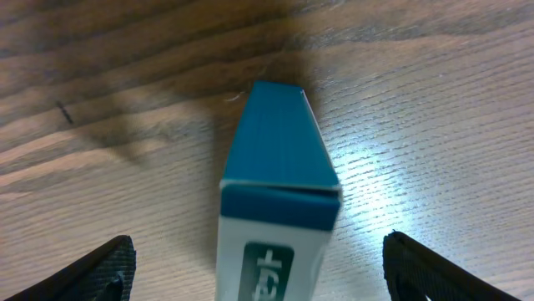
I want to point straight at the box located at <280, 189>. In my camera view, up or down? -> up
